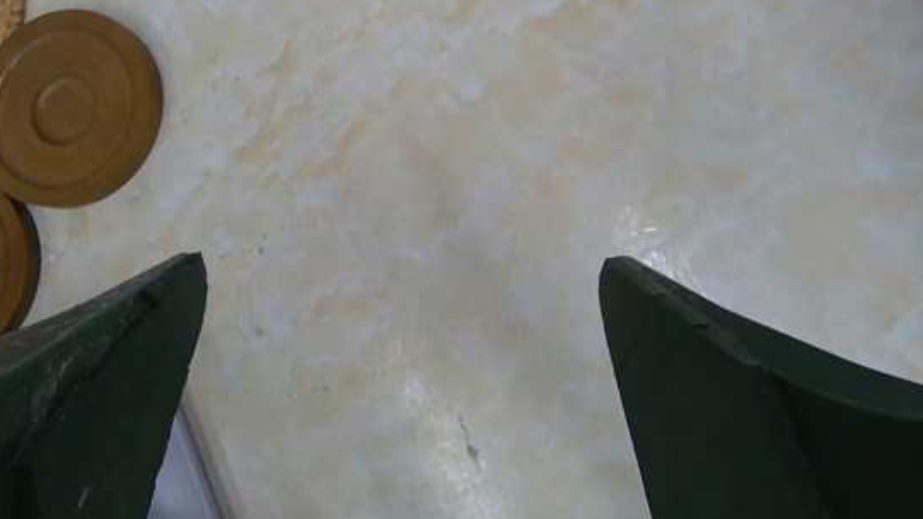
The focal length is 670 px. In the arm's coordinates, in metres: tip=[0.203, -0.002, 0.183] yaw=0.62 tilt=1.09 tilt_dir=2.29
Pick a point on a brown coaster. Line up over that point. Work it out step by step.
Brown coaster: pixel (69, 94)
Going straight down, the gripper lands at: (476, 298)
Error right in the picture ≈ -0.220 m
Error up in the picture ≈ 0.110 m
Picture right, in the arm's axes = (cos(yaw), sin(yaw)) = (cos(0.62), sin(0.62)) = (0.814, 0.581)
Picture up, in the arm's axes = (-sin(yaw), cos(yaw)) = (-0.581, 0.814)
Move = error right * picture right + error up * picture up = -0.220 * (0.814, 0.581) + 0.110 * (-0.581, 0.814) = (-0.243, -0.038) m
Goal = tip + move = (0.203, -0.002) + (-0.243, -0.038) = (-0.040, -0.040) m
Length of the move = sqrt((-0.243)^2 + (-0.038)^2) = 0.246 m
Lined up already (within 0.02 m)? 0.246 >= 0.02, so no
